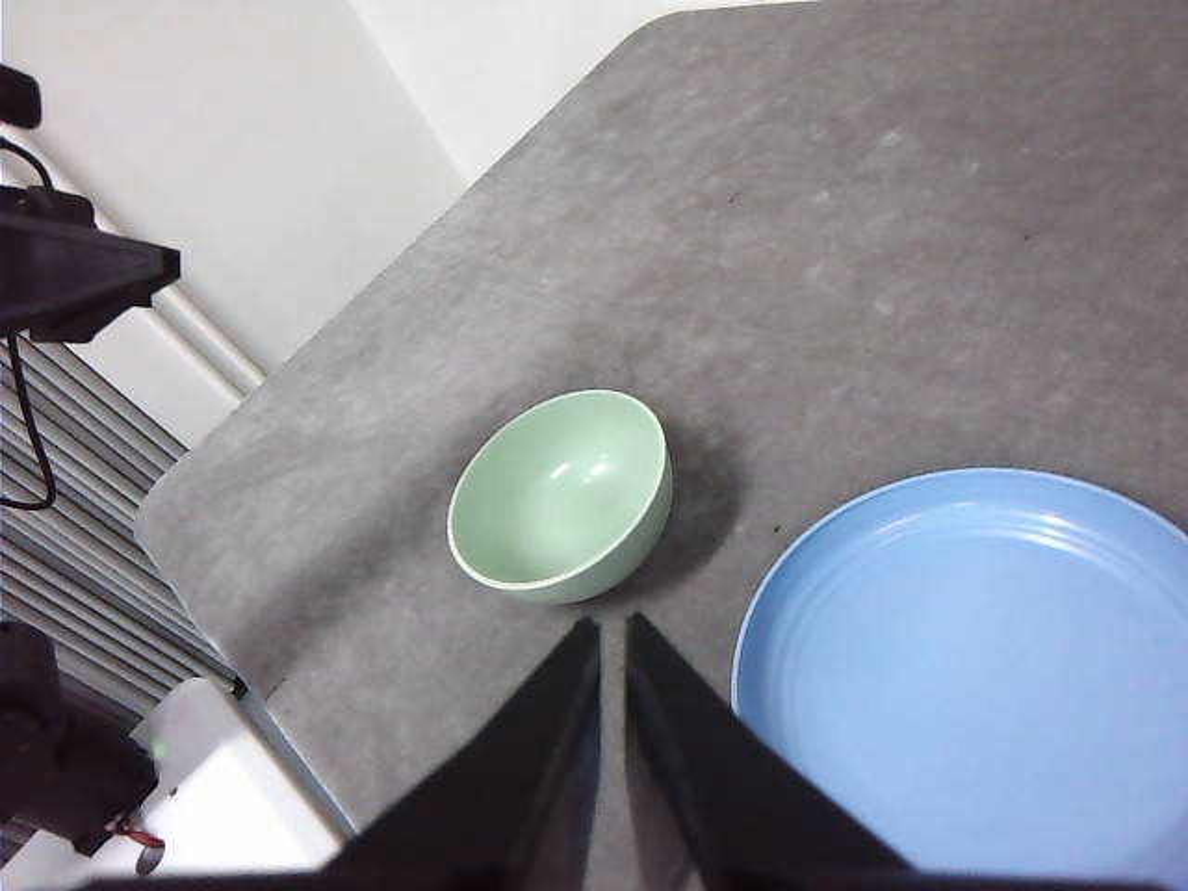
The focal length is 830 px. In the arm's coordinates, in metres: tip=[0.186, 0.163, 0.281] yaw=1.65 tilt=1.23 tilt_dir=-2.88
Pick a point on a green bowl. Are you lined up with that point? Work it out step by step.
Green bowl: pixel (561, 492)
Spot straight below the gripper: below the picture
Error right in the picture ~ -0.152 m
Error up in the picture ~ 0.295 m
Picture right, in the arm's axes = (cos(yaw), sin(yaw)) = (cos(1.65), sin(1.65)) = (-0.079, 0.997)
Picture up, in the arm's axes = (-sin(yaw), cos(yaw)) = (-0.997, -0.079)
Move = error right * picture right + error up * picture up = -0.152 * (-0.079, 0.997) + 0.295 * (-0.997, -0.079) = (-0.282, -0.175) m
Goal = tip + move = (0.186, 0.163) + (-0.282, -0.175) = (-0.096, -0.012) m
Length of the move = sqrt((-0.282)**2 + (-0.175)**2) = 0.332 m
Lined up (within 0.02 m)? 0.332 >= 0.02, so no
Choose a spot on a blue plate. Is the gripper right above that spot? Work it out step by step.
Blue plate: pixel (984, 671)
Spot straight below the gripper: below the picture
Error right in the picture ~ 0.050 m
Error up in the picture ~ 0.125 m
Picture right, in the arm's axes = (cos(yaw), sin(yaw)) = (cos(1.65), sin(1.65)) = (-0.079, 0.997)
Picture up, in the arm's axes = (-sin(yaw), cos(yaw)) = (-0.997, -0.079)
Move = error right * picture right + error up * picture up = 0.050 * (-0.079, 0.997) + 0.125 * (-0.997, -0.079) = (-0.129, 0.040) m
Goal = tip + move = (0.186, 0.163) + (-0.129, 0.040) = (0.057, 0.203) m
Length of the move = sqrt((-0.129)**2 + 0.040**2) = 0.135 m
Lined up (within 0.02 m)? 0.135 >= 0.02, so no
